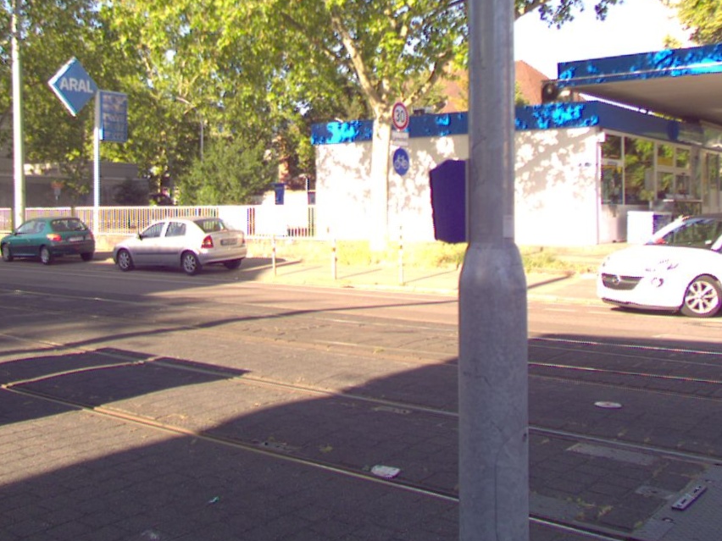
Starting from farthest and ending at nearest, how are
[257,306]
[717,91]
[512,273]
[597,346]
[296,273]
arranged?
[717,91], [296,273], [512,273], [257,306], [597,346]

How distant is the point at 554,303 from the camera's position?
15.2 metres

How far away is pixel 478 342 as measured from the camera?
29.5 feet

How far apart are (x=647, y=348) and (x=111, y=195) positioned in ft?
166

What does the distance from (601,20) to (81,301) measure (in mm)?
14404

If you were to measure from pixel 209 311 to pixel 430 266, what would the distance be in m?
9.54

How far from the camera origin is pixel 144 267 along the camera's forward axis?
22064mm

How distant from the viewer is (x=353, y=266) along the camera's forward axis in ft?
70.6

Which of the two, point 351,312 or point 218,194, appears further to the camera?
point 218,194

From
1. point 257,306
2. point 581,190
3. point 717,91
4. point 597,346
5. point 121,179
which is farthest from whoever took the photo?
point 121,179

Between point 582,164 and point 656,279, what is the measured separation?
36.8ft

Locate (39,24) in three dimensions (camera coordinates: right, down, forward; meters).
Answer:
(-12.63, -9.35, 31.44)

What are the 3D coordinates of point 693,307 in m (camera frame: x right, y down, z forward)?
(4.57, 0.47, 12.43)

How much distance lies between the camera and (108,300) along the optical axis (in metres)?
13.0

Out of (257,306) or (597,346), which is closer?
(597,346)

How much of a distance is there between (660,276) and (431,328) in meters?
4.22

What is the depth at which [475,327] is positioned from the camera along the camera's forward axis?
10302 millimetres

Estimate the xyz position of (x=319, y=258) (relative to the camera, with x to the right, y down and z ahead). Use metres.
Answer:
(-1.14, -0.32, 22.55)

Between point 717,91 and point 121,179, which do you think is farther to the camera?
point 121,179

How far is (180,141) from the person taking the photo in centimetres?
6102

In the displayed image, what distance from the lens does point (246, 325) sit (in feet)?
32.4

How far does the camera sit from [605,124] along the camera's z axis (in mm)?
23630

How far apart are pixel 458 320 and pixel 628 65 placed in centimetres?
1403
